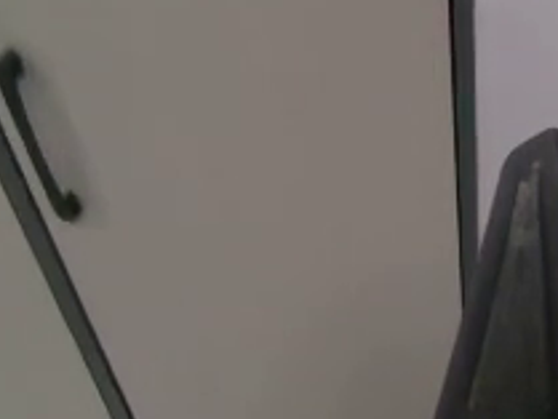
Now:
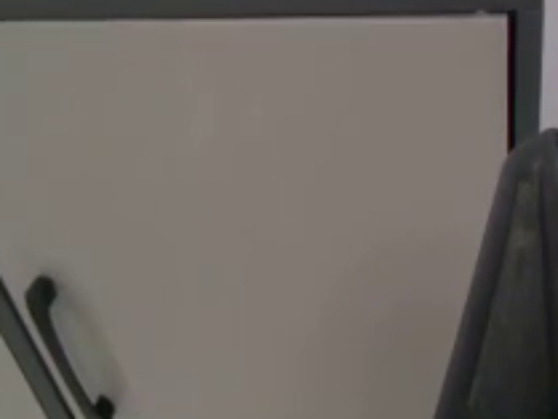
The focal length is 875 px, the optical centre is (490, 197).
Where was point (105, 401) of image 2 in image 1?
[73, 198]
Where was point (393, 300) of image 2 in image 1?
[346, 73]
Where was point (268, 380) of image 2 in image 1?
[231, 174]
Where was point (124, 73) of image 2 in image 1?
out of view
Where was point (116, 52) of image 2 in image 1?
out of view
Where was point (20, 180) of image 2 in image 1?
out of view
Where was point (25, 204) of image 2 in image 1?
out of view
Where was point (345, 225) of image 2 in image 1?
out of view
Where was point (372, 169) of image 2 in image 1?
out of view
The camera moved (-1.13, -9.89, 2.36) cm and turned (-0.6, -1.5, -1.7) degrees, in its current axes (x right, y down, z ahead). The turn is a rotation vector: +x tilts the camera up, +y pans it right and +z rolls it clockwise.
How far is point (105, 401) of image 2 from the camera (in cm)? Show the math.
Match in image 1: (73, 198)
Lens distortion: small
Without the rotation = (73, 198) rotated by (0.6, 1.5, 1.7) degrees = (101, 177)
Shift in y = 177 - 401 = -224 px
Pixels from centre = 177 - 197 = -20 px
Depth = (focal length · move down - pixels from centre · move ahead) / shift = (875 · (-9.89) - (-20) · 2.36) / (-224) = (-8653.75 - (-47.2)) / (-224) = -8606.55 / (-224) = 38.4 cm
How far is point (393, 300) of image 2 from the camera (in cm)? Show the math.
Match in image 1: (346, 73)
Lens distortion: small
Without the rotation = (346, 73) rotated by (0.6, 1.5, 1.7) degrees = (373, 60)
Shift in y = 60 - 300 = -240 px
Pixels from centre = 60 - 197 = -137 px
Depth = (focal length · move down - pixels from centre · move ahead) / shift = (875 · (-9.89) - (-137) · 2.36) / (-240) = (-8653.75 - (-323.32)) / (-240) = -8330.43 / (-240) = 34.7 cm
